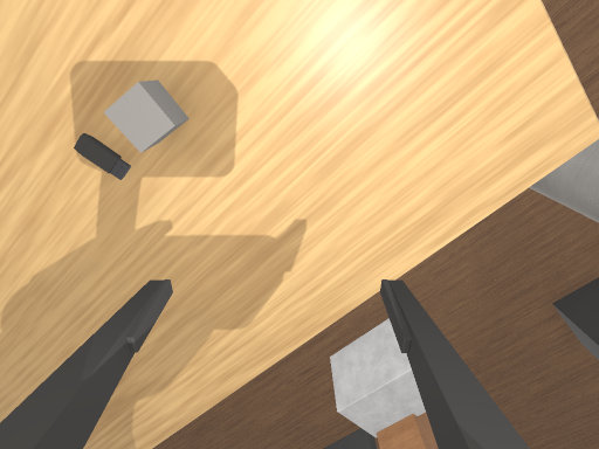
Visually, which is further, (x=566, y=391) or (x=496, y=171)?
(x=566, y=391)

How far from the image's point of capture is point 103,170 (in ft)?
0.764

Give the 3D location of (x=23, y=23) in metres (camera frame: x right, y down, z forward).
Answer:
(-0.174, -0.126, 0.196)

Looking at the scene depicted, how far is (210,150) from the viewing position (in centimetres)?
23.4

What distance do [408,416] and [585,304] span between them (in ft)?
3.086

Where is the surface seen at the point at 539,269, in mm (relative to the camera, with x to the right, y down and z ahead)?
(1090, 204, 1413)

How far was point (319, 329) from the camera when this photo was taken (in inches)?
12.52

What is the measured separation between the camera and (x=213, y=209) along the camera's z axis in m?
0.256

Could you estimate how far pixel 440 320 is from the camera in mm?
1540

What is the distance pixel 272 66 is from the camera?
0.210 meters

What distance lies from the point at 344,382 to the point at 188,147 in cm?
148.1

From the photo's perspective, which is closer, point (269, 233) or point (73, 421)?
point (73, 421)

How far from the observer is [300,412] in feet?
6.042

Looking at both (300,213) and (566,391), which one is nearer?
(300,213)

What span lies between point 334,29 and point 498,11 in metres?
0.105

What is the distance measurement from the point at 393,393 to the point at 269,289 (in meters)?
1.289

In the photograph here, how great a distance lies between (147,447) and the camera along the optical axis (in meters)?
0.404
